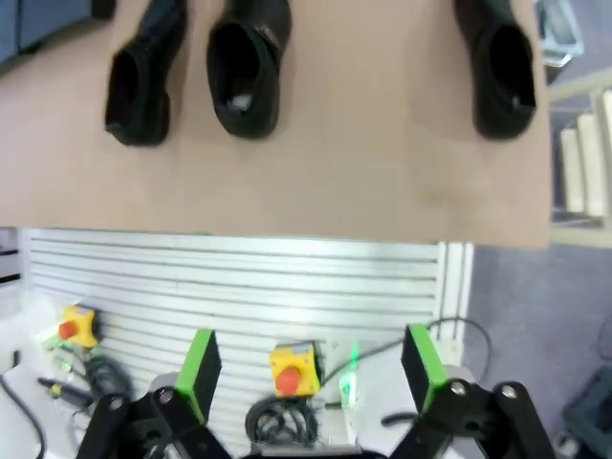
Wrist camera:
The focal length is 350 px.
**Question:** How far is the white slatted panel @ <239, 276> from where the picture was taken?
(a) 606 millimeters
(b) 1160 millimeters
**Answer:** a

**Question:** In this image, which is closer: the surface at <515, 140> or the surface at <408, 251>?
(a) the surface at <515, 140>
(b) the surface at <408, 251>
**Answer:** a

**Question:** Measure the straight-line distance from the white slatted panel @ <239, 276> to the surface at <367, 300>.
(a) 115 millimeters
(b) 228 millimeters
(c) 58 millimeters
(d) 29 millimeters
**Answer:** b

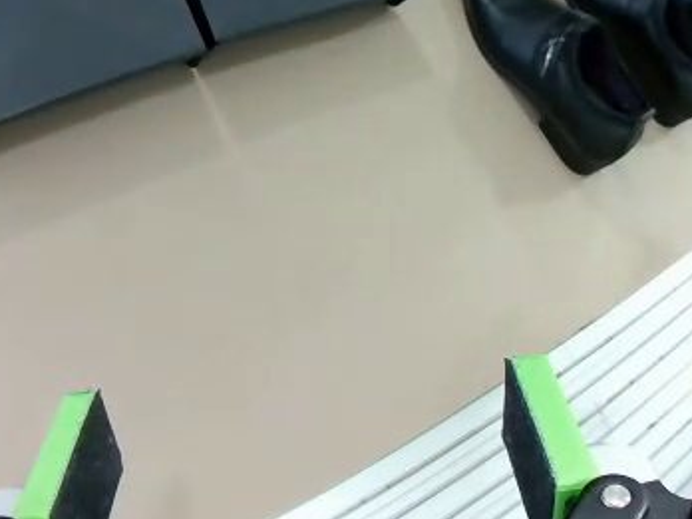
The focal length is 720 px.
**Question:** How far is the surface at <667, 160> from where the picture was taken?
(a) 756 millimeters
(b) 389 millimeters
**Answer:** a

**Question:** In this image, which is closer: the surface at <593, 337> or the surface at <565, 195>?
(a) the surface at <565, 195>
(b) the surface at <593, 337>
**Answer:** a

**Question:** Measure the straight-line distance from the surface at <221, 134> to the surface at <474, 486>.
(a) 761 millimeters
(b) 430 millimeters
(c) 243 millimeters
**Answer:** b

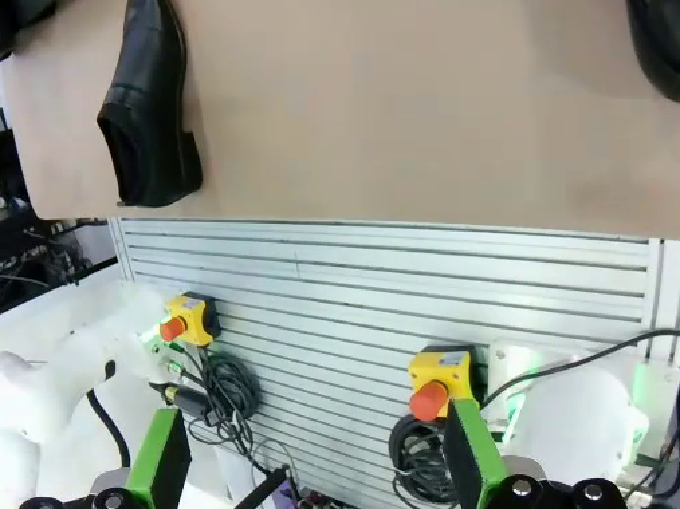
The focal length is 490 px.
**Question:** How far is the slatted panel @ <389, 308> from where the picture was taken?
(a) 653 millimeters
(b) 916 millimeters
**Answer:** a

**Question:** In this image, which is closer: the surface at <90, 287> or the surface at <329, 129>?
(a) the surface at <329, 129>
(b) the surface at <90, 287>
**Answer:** a

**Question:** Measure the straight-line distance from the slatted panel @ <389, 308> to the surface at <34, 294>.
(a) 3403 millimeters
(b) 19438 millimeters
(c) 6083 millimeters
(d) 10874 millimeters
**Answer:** a

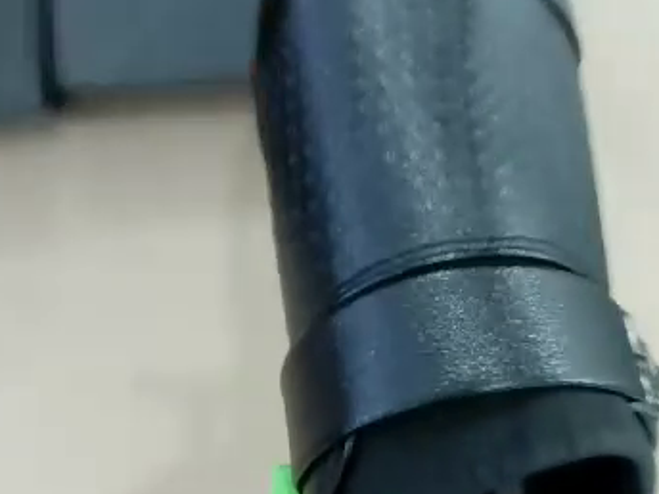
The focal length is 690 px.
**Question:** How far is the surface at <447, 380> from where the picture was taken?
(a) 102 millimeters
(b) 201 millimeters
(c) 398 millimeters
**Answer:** a

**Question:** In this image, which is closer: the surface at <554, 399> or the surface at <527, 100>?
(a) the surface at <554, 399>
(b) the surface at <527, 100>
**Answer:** a

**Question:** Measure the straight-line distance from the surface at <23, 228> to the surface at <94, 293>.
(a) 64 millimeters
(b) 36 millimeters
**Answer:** a

